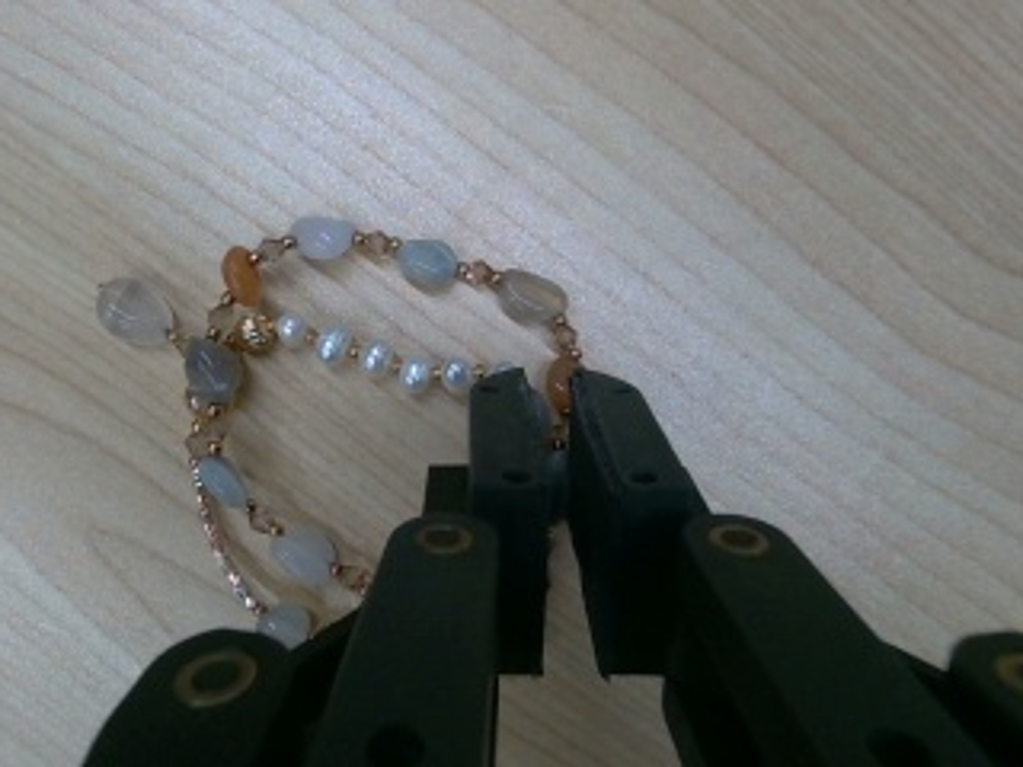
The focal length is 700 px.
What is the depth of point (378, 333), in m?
0.115
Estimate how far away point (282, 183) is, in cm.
11.4
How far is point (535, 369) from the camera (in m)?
0.115
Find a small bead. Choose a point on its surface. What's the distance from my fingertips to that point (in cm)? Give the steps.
Where the fingertips would meet: at (542, 423), depth ≈ 11.2 cm
Small bead: at (132, 311), depth ≈ 11.4 cm
Forward = object depth − fingertip depth = 11.4 − 11.2 = 0.2 cm
Right of the fingertips ≈ -6.7 cm
Down from the fingertips ≈ -1.8 cm
Straight-line distance = √(forward² + right² + down²) = √(0.2² + (-6.7)² + (-1.8)²) = 6.9 cm
